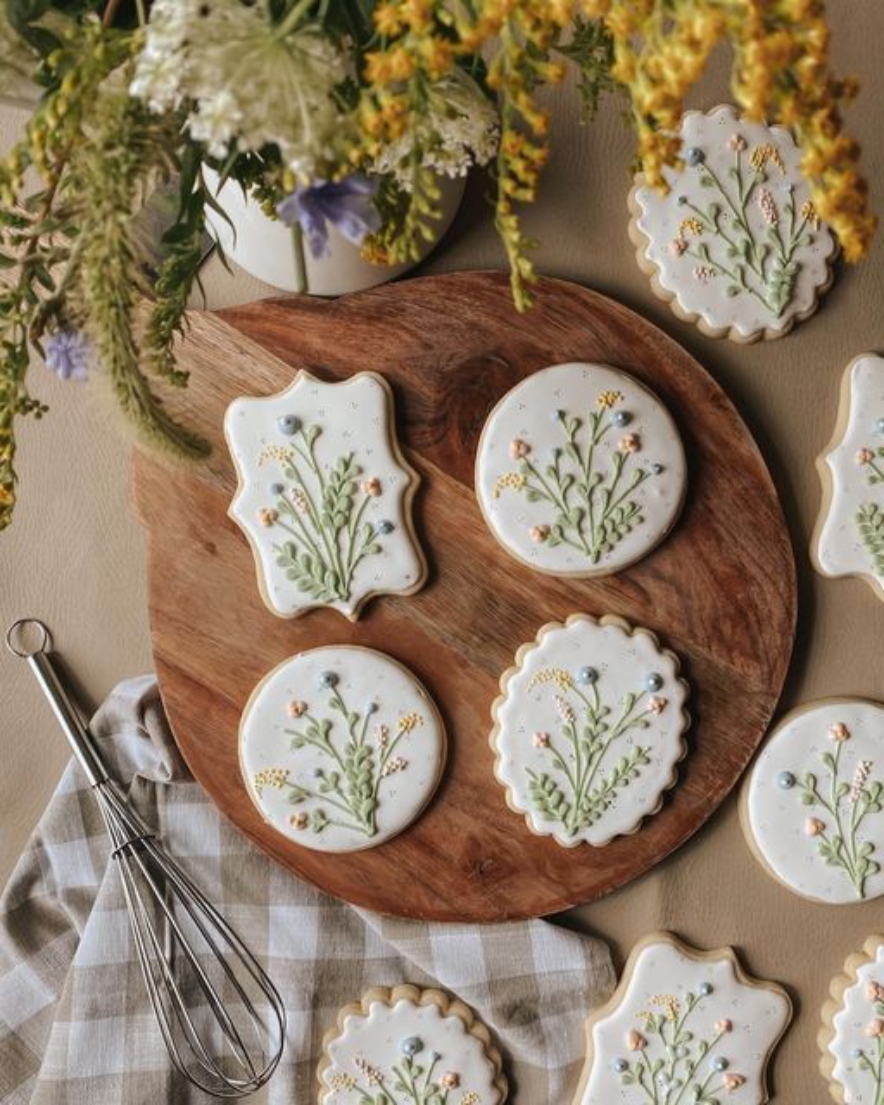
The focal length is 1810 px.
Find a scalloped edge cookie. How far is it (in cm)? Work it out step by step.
Pixel: (401, 511)
Endpoints: (318, 377), (353, 620)
Size in pixels = sqrt((353 - 318)**2 + (620 - 377)**2) = 246 px
Real size ~ 8.9 cm
Distance from the camera = focal length * real size / size in pixels = 1810 * 8.9 / 246 = 65.5 cm
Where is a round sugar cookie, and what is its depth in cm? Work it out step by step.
Pixel: (734, 230)
Endpoints: (703, 113), (762, 337)
Size in pixels = sqrt((762 - 703)**2 + (337 - 113)**2) = 232 px
Real size ~ 8.5 cm
Distance from the camera = focal length * real size / size in pixels = 1810 * 8.5 / 232 = 66.3 cm
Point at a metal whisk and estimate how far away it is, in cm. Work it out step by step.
Pixel: (173, 926)
Endpoints: (21, 618), (256, 1088)
Size in pixels = sqrt((256 - 21)**2 + (1088 - 618)**2) = 525 px
Real size ~ 19.7 cm
Distance from the camera = focal length * real size / size in pixels = 1810 * 19.7 / 525 = 67.9 cm
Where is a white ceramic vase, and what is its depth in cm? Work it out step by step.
Pixel: (278, 246)
Endpoints: (213, 235), (427, 252)
Size in pixels = sqrt((427 - 213)**2 + (252 - 235)**2) = 215 px
Real size ~ 7.7 cm
Distance from the camera = focal length * real size / size in pixels = 1810 * 7.7 / 215 = 64.8 cm
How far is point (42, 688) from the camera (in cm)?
68.9
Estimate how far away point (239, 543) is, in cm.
66.4
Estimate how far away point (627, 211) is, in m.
0.679
